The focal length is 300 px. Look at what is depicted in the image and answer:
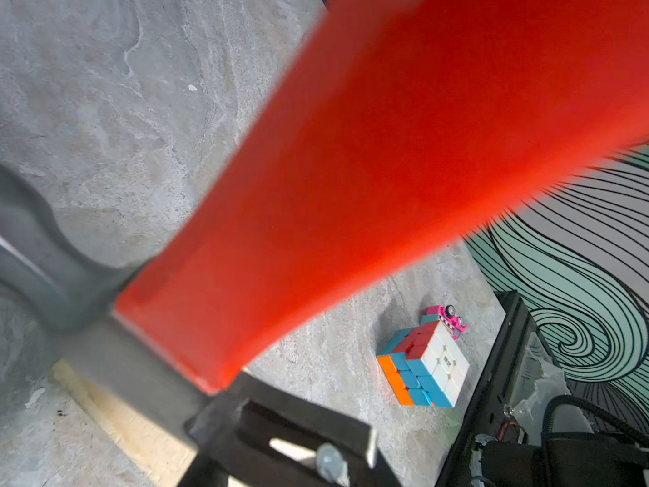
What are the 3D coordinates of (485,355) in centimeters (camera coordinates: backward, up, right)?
(-46.1, -15.1, 22.7)

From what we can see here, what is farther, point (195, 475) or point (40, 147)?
point (40, 147)

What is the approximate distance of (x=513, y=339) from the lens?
20.38 inches

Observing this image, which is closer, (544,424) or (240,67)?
(240,67)

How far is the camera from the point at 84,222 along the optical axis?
200mm

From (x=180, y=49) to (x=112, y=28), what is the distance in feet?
0.194

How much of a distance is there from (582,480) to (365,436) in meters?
0.323

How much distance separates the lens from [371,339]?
33.5cm

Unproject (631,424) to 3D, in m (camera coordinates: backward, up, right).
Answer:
(-0.564, -0.286, 0.509)

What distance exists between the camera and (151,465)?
0.177 metres

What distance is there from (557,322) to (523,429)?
221 millimetres

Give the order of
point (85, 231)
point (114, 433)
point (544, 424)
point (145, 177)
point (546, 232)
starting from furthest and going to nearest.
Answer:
point (546, 232)
point (544, 424)
point (145, 177)
point (85, 231)
point (114, 433)

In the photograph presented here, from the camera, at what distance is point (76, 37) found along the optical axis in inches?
9.53

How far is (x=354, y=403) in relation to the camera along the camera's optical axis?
29.3cm

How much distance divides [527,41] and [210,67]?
357mm

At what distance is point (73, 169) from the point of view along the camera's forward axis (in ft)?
0.681

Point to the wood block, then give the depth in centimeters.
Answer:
(133, 435), 17.7 centimeters

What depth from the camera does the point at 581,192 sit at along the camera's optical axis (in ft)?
1.618
